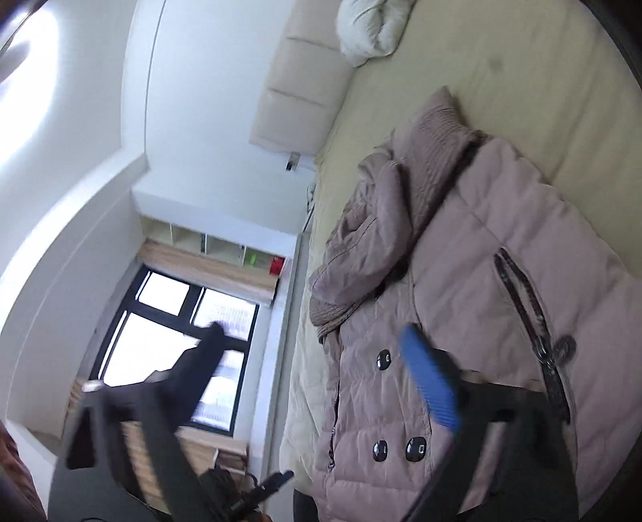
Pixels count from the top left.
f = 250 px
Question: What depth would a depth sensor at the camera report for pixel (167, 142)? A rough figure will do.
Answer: 7 ft.

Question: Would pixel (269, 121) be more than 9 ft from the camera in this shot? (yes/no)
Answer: No.

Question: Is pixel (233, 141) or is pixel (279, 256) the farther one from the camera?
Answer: Pixel (279, 256).

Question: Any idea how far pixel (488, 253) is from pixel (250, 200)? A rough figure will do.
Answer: 9 ft.

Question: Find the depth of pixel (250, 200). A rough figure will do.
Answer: 8 ft.

